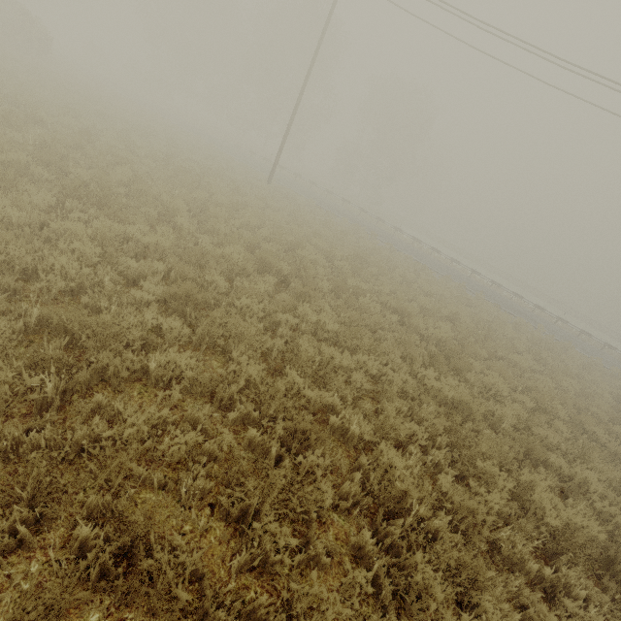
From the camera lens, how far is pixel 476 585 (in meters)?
3.32

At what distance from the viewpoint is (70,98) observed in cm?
1523

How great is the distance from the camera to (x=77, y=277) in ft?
15.9

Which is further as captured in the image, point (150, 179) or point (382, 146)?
point (382, 146)

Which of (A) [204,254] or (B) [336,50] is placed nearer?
(A) [204,254]

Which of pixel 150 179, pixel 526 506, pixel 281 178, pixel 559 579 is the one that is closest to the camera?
pixel 559 579

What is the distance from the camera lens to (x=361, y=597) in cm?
301

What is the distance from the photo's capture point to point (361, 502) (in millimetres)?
3814

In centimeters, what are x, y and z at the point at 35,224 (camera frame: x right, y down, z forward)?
(-492, -154, 555)

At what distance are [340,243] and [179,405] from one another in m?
12.7

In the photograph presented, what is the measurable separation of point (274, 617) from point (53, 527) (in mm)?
1955

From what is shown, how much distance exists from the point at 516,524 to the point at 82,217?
963 cm

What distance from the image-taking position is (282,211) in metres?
16.3

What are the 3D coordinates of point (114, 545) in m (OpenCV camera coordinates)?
(-1.62, 1.94, 2.56)

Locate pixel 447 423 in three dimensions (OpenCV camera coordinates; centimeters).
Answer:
(245, 202, 554)

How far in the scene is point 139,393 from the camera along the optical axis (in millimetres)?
3963

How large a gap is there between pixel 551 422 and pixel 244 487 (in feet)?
28.4

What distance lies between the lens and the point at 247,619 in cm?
254

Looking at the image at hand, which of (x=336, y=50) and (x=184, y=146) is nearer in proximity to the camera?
(x=184, y=146)

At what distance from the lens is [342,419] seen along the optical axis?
495 cm

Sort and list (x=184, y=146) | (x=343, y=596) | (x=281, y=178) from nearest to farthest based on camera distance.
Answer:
(x=343, y=596)
(x=184, y=146)
(x=281, y=178)

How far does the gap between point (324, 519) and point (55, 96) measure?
66.8ft
